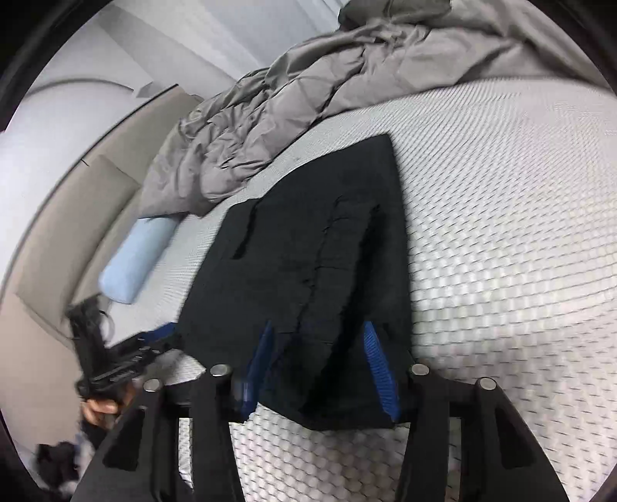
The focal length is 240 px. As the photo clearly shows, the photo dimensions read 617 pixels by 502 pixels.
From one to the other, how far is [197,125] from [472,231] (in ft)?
2.979

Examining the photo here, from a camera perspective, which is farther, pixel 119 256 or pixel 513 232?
pixel 119 256

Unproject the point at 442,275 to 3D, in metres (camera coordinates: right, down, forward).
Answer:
(0.091, 0.009, 0.147)

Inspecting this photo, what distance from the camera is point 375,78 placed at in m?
0.375

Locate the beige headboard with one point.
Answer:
(77,216)

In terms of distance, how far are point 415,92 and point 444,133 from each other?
0.665ft

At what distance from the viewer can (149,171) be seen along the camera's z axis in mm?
733

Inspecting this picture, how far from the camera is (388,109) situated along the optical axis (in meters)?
0.359

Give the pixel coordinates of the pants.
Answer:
[309,251]

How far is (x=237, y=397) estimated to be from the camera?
0.067m

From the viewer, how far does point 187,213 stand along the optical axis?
0.814 meters

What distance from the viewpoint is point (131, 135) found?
1028 millimetres

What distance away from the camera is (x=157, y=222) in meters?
0.757

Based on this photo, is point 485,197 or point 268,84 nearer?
point 485,197

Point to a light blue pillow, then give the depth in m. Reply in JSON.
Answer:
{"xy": [135, 263], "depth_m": 0.672}

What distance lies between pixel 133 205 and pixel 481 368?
1.480 m

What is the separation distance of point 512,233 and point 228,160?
659 mm

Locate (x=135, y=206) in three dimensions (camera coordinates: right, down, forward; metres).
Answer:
(-0.985, -0.318, 1.031)

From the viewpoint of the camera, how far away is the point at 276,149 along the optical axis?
0.533 m
